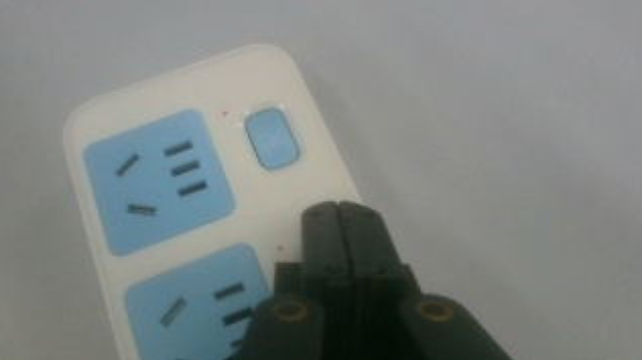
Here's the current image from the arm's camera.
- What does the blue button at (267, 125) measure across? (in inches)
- about 0.4 inches
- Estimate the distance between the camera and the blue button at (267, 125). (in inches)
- about 4.9 inches
